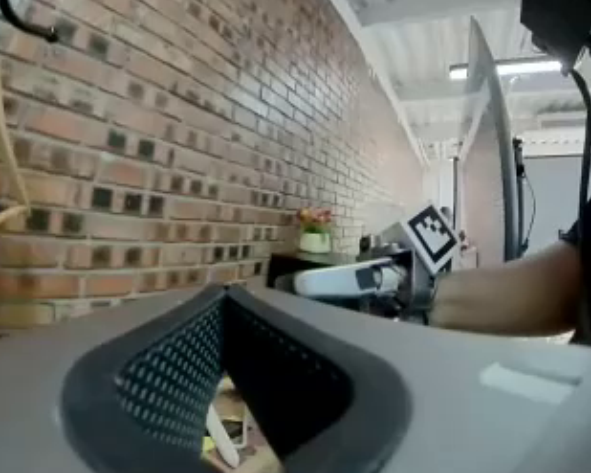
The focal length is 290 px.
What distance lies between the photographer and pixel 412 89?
330.4 cm

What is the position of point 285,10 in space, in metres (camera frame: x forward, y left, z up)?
(0.942, -0.006, 0.902)

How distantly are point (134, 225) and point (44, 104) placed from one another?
0.312 m

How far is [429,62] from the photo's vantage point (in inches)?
107.18

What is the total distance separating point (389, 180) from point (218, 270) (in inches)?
96.07

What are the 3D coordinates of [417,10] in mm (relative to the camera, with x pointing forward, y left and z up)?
(1735, -1036, 1592)

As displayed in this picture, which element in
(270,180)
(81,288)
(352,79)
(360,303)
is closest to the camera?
(360,303)

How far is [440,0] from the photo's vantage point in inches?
64.90

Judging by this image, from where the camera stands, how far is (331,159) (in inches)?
58.45

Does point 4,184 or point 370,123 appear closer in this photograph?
point 4,184

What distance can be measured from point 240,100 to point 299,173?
0.463m

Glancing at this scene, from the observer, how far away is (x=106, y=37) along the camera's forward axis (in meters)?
0.390

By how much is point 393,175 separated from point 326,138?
75.12 inches

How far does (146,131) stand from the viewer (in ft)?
1.754

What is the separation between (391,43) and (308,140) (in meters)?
2.057

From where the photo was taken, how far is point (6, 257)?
34.3cm

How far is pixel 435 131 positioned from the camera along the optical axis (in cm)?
365.6

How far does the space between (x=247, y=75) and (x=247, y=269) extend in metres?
0.635

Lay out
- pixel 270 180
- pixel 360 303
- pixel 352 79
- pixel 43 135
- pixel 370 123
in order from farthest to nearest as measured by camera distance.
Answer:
pixel 370 123, pixel 352 79, pixel 270 180, pixel 43 135, pixel 360 303

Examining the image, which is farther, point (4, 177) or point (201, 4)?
point (201, 4)

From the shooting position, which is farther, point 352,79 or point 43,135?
point 352,79

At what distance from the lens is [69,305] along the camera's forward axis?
0.466m

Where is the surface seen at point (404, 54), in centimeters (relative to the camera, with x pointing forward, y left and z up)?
(261.1, -123.7, 178.4)
